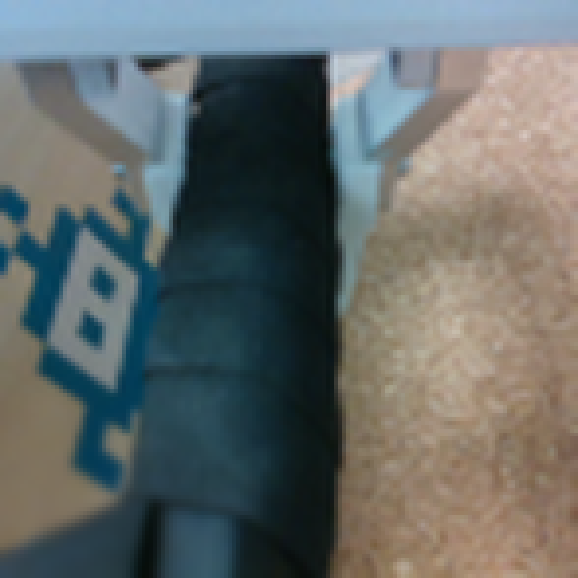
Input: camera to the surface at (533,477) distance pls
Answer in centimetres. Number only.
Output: 23.4
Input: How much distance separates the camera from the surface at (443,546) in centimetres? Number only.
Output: 23.6
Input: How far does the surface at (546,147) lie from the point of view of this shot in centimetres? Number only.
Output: 31.0
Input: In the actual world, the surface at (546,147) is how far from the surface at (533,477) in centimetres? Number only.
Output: 14.7
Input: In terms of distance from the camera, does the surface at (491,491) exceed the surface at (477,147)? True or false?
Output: false
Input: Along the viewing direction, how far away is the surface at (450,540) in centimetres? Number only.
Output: 23.6
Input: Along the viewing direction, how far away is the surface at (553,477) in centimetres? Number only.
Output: 23.0
